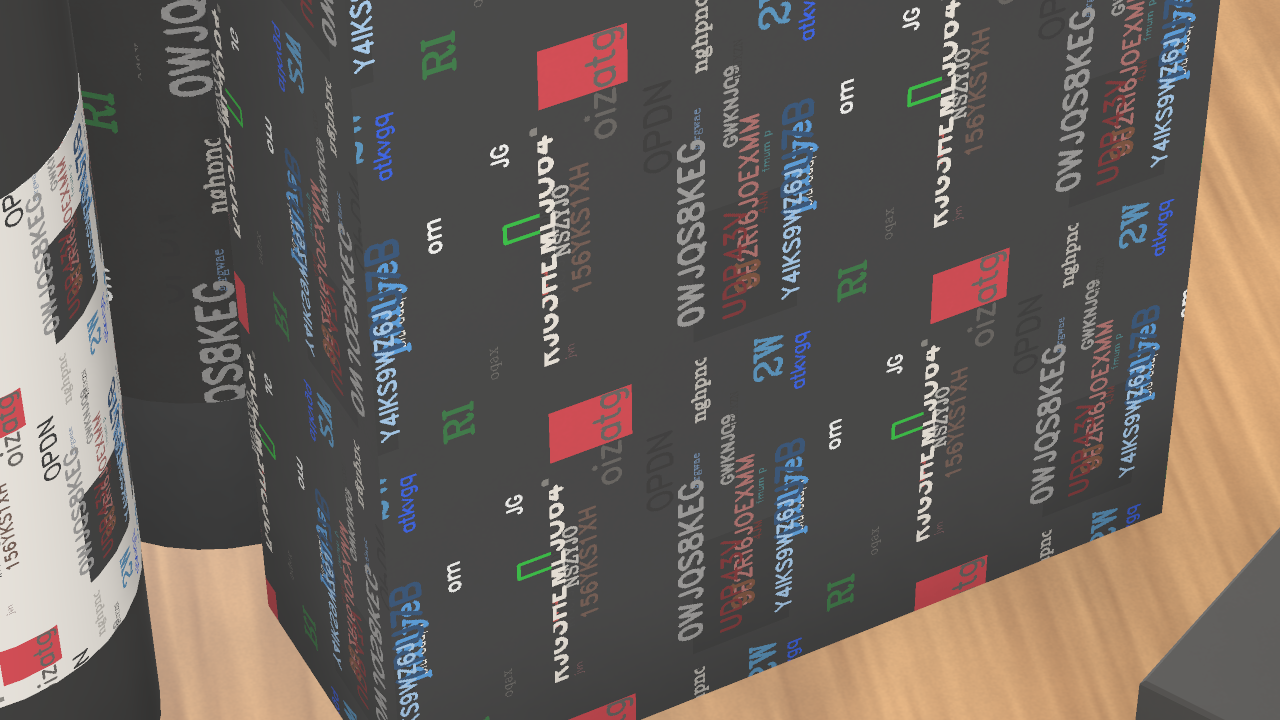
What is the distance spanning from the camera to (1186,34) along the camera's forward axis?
690 mm

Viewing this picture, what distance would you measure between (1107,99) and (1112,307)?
0.172ft

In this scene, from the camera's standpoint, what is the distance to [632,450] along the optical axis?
0.685 metres

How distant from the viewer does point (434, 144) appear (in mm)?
617

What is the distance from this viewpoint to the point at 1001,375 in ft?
2.371

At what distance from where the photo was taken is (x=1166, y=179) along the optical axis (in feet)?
2.336

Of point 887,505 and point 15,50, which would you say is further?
point 887,505

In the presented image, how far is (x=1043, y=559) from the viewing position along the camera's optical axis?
0.764 metres

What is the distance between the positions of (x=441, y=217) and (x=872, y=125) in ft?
0.276

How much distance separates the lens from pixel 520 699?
27.99 inches

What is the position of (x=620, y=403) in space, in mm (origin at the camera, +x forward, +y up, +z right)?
(676, -8, -3)

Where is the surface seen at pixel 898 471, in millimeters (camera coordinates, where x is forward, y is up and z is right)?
(725, -21, 49)

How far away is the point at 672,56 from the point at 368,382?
76mm

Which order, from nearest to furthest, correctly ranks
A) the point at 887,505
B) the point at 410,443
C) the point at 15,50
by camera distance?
the point at 15,50 → the point at 410,443 → the point at 887,505

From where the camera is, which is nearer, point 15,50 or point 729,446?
point 15,50

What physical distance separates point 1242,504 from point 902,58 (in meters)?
0.164

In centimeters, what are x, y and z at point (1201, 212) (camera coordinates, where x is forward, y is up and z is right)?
(84.8, 3.3, 12.6)

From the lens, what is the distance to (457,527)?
674 mm

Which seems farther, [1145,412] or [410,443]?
[1145,412]

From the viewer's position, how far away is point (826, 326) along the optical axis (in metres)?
0.690

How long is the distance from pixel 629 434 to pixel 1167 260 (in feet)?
0.384

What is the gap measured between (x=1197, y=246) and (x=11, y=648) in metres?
0.297

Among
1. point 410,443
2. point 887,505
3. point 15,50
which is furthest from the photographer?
point 887,505
